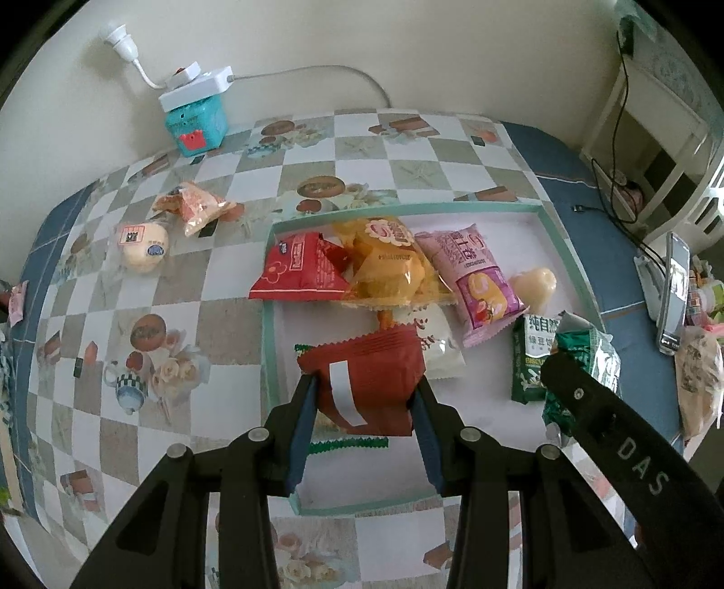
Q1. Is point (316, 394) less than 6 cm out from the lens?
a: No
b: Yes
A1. a: No

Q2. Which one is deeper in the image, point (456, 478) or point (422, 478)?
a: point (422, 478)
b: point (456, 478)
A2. a: point (422, 478)

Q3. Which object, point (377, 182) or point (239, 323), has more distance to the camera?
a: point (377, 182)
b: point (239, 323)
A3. a: point (377, 182)

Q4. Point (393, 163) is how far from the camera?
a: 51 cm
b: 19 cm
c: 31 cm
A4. c: 31 cm

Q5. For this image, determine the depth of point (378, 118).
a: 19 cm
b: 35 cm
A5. b: 35 cm

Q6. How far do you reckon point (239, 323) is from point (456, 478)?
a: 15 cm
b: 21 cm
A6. b: 21 cm

